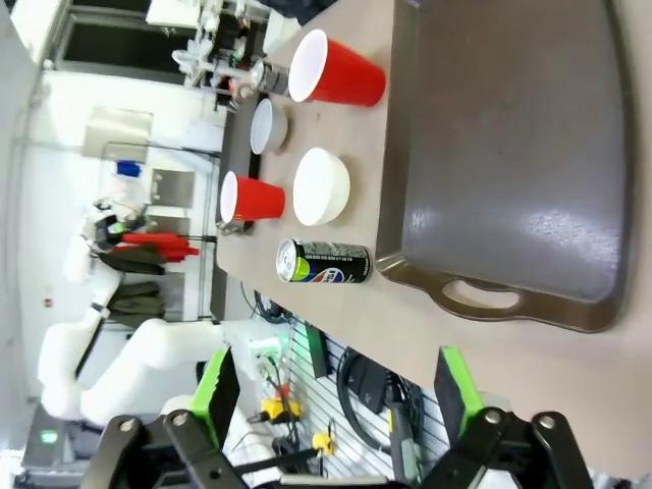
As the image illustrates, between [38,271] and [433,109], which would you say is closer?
[433,109]

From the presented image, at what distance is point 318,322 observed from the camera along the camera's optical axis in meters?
0.594

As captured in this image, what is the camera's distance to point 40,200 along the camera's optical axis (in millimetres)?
3006

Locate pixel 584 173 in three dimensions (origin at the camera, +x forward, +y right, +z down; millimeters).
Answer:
(243, 208, -64)

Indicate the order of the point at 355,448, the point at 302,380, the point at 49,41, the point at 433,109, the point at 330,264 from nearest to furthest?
the point at 433,109 → the point at 330,264 → the point at 355,448 → the point at 302,380 → the point at 49,41

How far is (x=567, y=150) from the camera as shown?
255mm

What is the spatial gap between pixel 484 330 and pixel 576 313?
0.345ft

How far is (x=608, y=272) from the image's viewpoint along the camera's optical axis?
0.226m

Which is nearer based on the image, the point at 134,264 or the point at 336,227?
the point at 336,227

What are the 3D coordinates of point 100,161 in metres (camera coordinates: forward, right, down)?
(3.255, -2.352, -0.946)

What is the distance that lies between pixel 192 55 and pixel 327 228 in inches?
98.64

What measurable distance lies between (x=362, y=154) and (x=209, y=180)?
3684 millimetres

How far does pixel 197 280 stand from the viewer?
13.344 feet

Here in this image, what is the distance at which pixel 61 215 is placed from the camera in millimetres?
3159

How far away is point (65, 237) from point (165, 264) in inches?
46.42

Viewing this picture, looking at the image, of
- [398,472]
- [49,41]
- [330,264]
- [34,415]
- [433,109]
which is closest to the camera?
[433,109]

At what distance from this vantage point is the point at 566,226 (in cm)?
25.9

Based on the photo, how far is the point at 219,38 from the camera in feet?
7.955

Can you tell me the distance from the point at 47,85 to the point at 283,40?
2.685 metres

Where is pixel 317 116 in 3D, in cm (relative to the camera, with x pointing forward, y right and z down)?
(62.0, -1.7, -23.9)

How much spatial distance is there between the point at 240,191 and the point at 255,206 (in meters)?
0.044

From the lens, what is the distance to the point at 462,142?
0.355 meters

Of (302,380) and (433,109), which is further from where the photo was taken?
(302,380)
